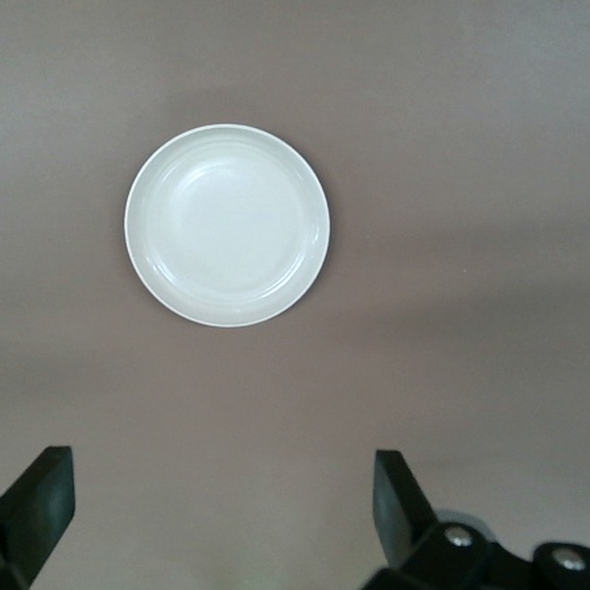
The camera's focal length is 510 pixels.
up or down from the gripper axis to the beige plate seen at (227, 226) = up
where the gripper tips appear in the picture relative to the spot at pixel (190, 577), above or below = above
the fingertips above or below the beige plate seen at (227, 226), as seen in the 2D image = below
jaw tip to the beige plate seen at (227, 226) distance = 37 centimetres
